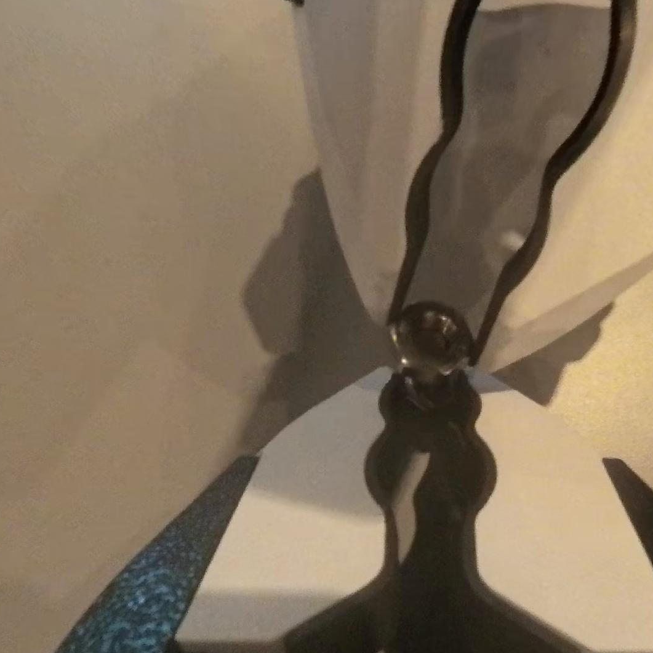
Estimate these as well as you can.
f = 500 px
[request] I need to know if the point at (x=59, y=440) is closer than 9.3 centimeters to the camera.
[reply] Nope.
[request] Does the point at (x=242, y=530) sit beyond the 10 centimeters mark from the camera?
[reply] Nope.
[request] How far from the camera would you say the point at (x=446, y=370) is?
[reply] About 10.3 centimeters.
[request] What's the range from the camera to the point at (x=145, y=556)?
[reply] About 7.7 centimeters.
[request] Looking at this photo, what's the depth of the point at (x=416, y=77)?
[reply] About 7.9 centimeters.
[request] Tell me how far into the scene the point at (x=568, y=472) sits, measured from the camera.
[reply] About 8.1 centimeters.
